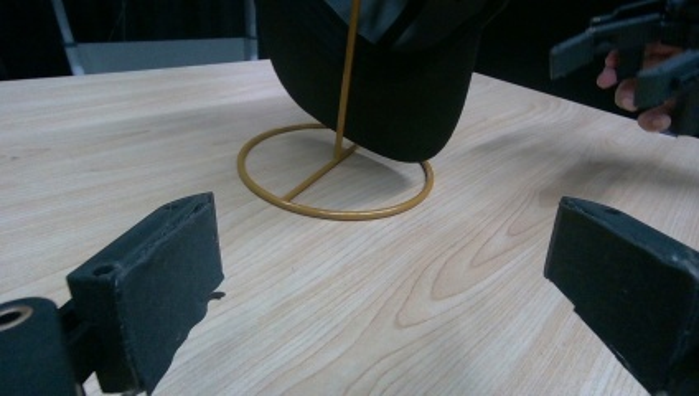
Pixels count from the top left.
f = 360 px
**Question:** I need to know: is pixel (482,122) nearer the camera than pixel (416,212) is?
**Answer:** no

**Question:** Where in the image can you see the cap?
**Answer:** (388,75)

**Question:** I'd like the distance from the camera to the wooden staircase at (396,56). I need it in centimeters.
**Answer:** I can't answer that: there isn't a wooden staircase in the photo.

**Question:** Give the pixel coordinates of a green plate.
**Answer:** No green plate in view, so I can't say.

